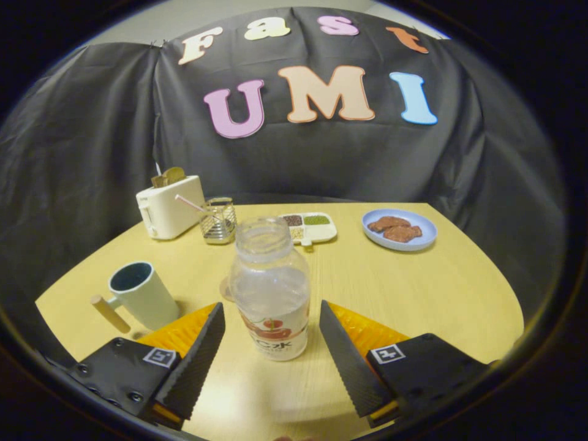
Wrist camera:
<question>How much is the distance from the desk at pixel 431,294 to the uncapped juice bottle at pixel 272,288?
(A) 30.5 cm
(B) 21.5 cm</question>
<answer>A</answer>
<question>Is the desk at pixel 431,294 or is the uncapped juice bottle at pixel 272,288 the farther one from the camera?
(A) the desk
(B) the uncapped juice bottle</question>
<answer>A</answer>
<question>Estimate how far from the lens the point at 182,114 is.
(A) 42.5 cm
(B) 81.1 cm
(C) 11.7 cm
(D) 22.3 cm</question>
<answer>B</answer>
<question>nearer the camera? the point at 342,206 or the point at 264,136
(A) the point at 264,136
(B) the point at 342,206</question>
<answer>B</answer>
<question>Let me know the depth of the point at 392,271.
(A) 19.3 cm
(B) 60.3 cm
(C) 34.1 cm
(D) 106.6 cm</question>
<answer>C</answer>
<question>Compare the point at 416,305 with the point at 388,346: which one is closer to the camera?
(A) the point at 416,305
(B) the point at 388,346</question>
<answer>B</answer>
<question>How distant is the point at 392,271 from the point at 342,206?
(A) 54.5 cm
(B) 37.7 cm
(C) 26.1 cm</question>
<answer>B</answer>
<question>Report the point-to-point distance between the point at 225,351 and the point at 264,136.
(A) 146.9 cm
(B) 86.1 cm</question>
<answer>B</answer>
